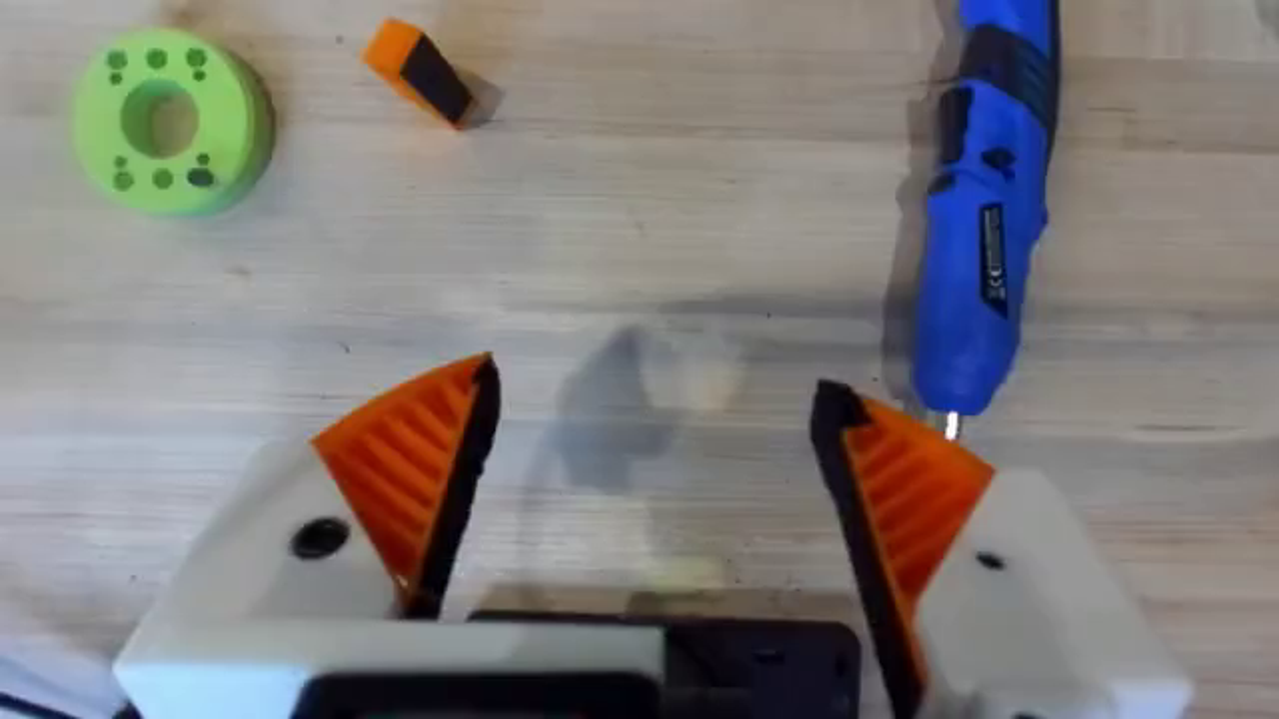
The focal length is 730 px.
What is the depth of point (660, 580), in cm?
37.2
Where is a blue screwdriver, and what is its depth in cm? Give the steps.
Position in the image: (992, 200)
Opposite edges: (926, 204), (1045, 217)
Span in pixels = sqrt((1045 - 926)^2 + (217 - 204)^2) = 120 px
Real span: about 5.2 cm
Distance = focal length * real span / span in pixels = 730 * 5.2 / 120 = 31.6 cm
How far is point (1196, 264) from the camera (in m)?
0.36
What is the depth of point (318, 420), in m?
0.37
